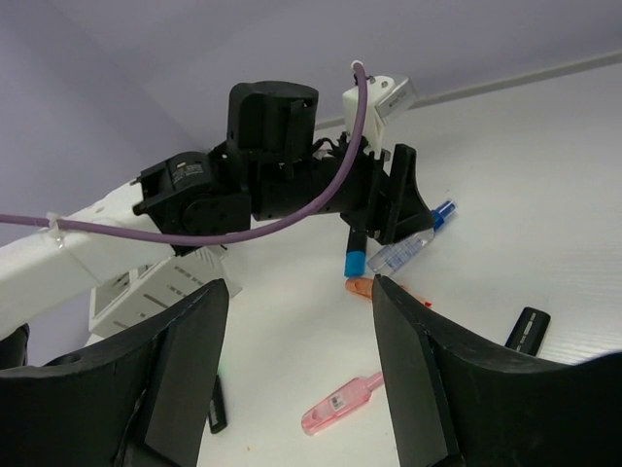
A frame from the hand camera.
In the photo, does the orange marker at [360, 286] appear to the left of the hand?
No.
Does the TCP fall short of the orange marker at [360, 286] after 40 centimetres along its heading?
No.
